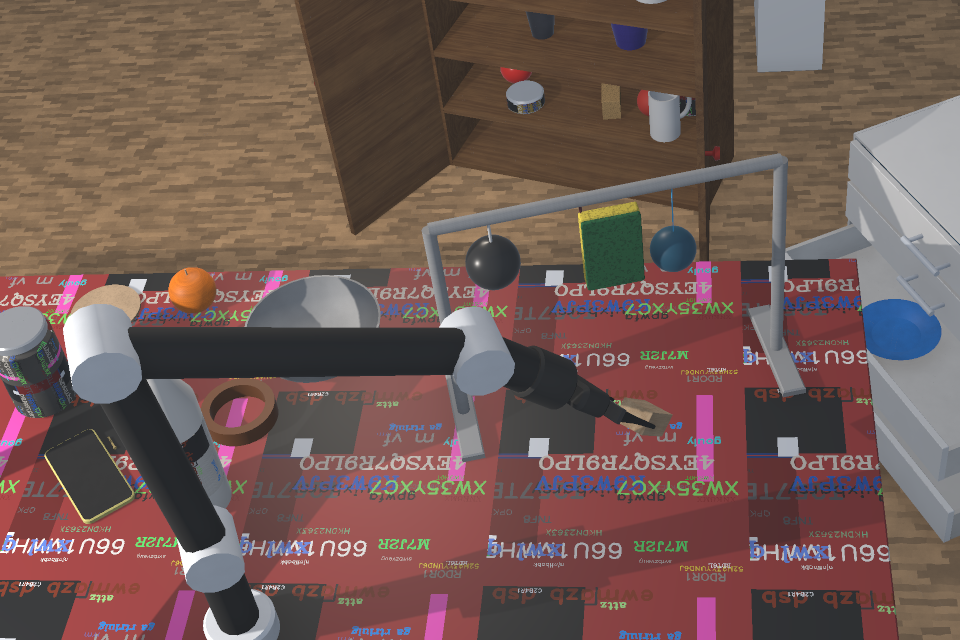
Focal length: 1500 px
**Of the phone at 89,476 and the block at 646,415, which has the smaller depth?**
the block

**Of the ball at 673,249 and pixel 445,47, which has the smaller depth?**
the ball at 673,249

**Of pixel 470,390 and pixel 100,463, which has the smaller depth?**
pixel 470,390

**Based on this photo, what's the distance between pixel 277,401 and the sponge at 612,245?**
approximately 0.54 m

**At what distance from the camera does the sponge at 612,245 appear?**
approximately 1.78 m

